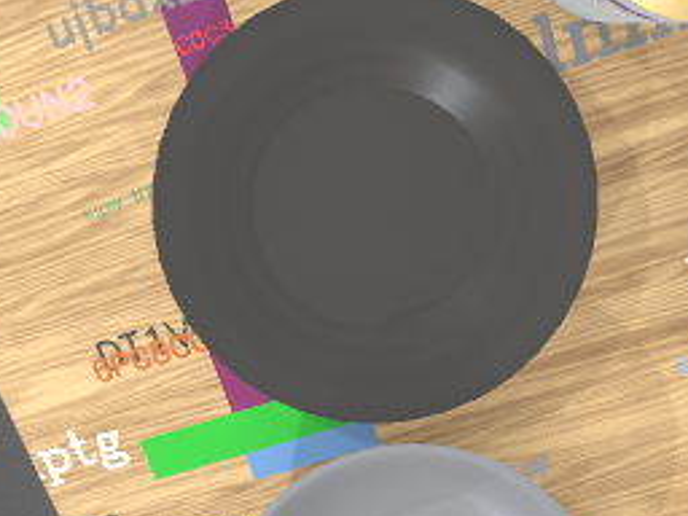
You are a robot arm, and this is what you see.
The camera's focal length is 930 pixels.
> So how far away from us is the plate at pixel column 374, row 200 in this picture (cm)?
36.3 cm
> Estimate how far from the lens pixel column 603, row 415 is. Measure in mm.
384 mm
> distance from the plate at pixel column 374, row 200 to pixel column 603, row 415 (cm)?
13.2 cm
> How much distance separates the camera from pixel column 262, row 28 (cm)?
33.4 cm
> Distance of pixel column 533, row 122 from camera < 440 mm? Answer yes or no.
yes
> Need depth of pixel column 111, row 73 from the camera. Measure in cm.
35.9 cm
